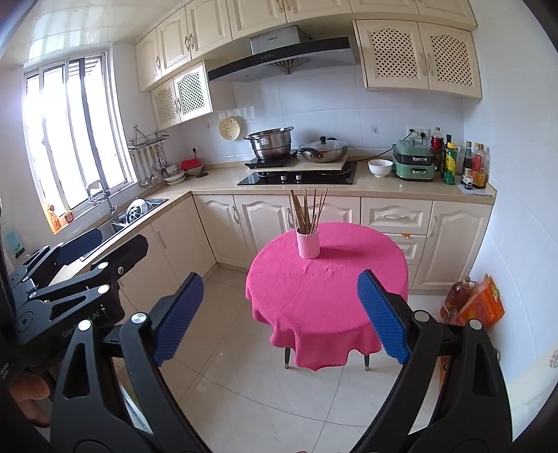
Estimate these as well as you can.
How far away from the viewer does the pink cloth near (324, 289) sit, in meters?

Estimated at 0.630 meters.

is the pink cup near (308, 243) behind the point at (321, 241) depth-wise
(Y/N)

N

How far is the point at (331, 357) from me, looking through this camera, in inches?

21.7 inches from the camera.

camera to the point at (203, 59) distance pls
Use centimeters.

The point at (203, 59) sits about 120.8 centimeters away.

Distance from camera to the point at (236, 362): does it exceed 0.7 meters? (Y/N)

Y

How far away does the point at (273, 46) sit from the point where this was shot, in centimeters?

I'd say 98.4 centimeters.

